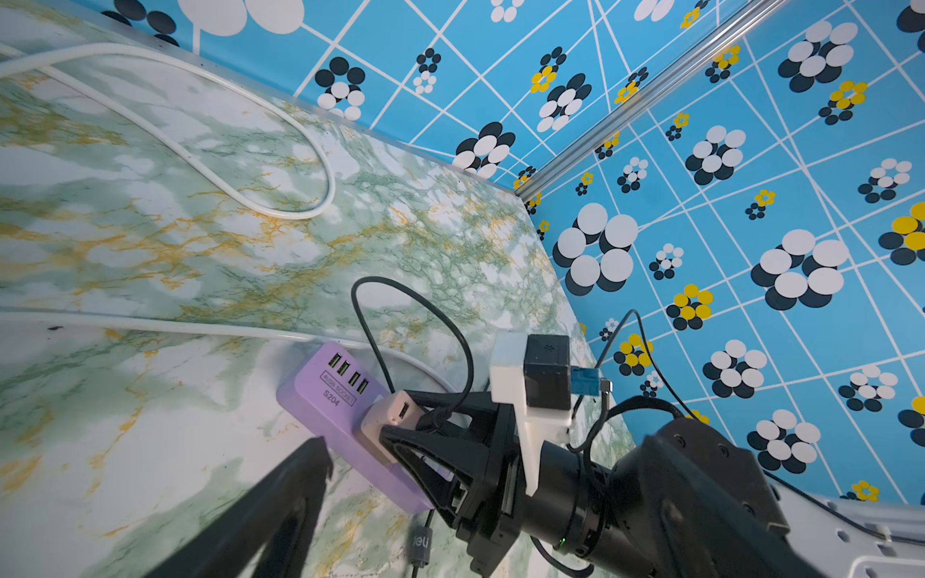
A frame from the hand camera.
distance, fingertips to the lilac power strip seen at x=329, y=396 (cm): 20.3
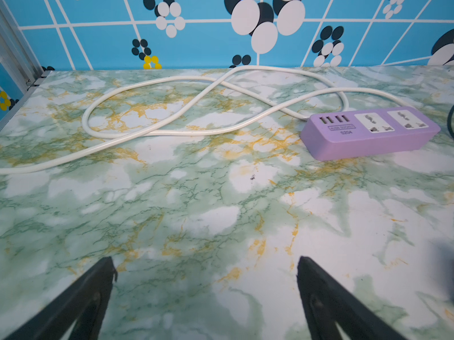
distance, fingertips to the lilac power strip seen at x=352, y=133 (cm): 24.1
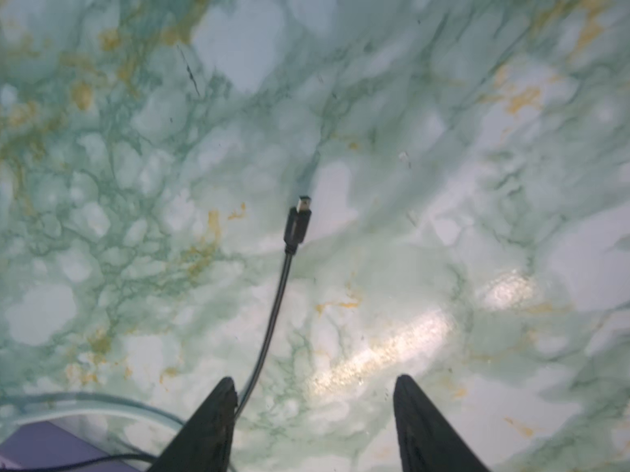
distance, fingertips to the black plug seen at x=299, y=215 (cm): 7.9
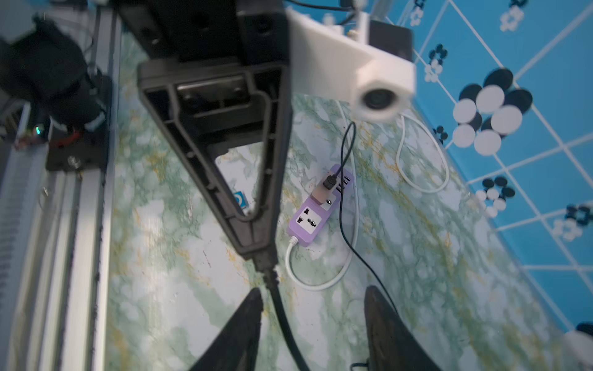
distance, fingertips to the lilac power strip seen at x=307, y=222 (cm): 25.9
